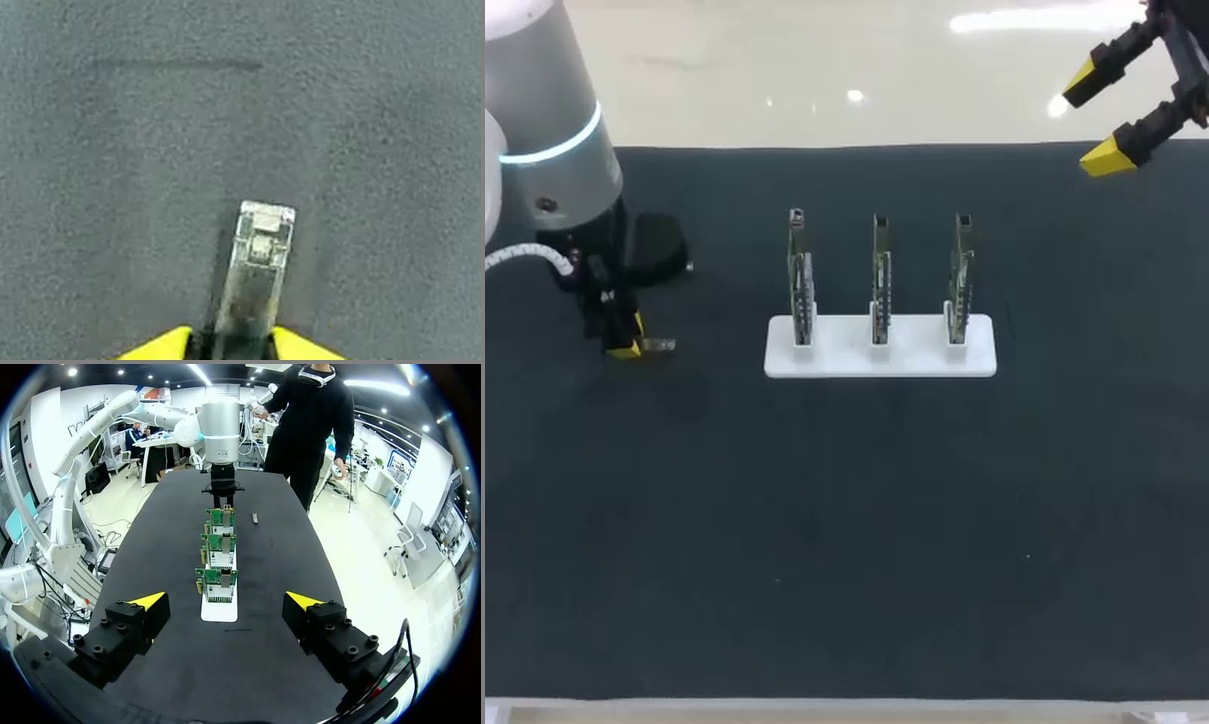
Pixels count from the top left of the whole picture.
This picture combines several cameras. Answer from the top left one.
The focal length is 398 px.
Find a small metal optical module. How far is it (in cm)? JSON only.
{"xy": [246, 289], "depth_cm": 10.3}
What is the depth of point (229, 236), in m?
0.109
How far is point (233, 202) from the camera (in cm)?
10.9
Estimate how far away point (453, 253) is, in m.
0.107
